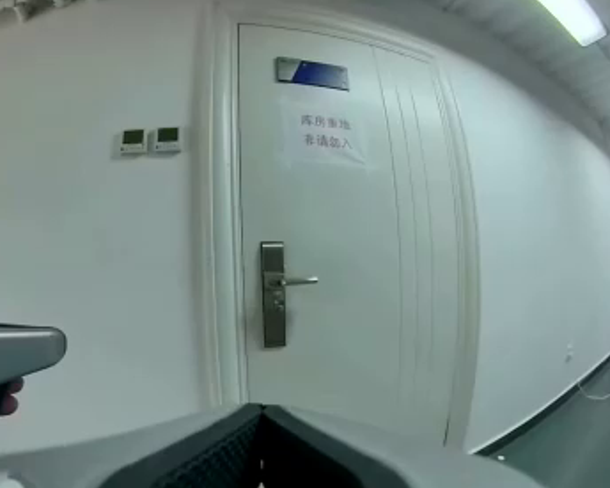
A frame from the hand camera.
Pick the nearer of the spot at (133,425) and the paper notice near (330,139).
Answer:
spot at (133,425)
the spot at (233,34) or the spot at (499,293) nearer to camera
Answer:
spot at (233,34)
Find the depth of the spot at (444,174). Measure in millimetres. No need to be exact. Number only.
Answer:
1074
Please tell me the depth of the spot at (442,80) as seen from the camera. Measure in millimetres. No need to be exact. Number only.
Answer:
1131
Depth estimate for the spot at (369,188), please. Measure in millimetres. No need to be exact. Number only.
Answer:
952
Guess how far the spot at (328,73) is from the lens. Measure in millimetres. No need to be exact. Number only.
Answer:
949
